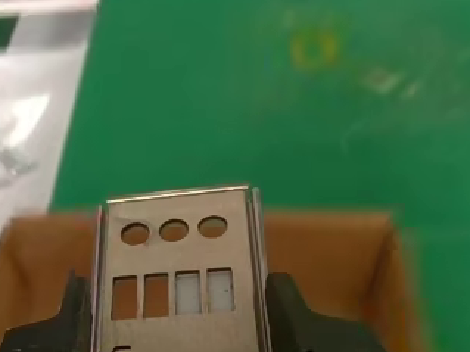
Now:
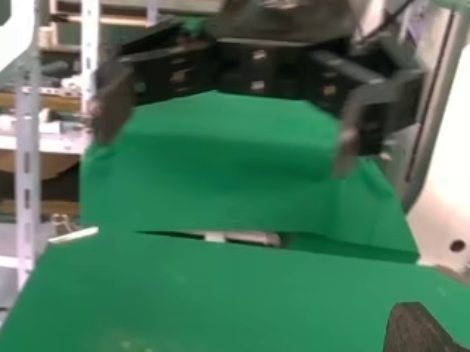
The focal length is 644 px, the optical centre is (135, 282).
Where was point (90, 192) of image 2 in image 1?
out of view
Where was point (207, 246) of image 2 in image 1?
out of view
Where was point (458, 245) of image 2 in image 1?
out of view
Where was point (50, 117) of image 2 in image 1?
out of view
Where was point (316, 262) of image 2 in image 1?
out of view
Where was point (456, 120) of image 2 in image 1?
out of view
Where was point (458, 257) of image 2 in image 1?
out of view
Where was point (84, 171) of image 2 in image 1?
out of view
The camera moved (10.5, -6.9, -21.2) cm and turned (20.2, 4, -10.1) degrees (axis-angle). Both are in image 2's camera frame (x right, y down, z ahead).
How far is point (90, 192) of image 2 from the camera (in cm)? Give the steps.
Match in image 1: out of view, so can't triangulate
Estimated depth ≈ 140.3 cm
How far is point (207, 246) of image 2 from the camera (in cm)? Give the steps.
Match in image 1: out of view, so can't triangulate
Estimated depth ≈ 89.9 cm
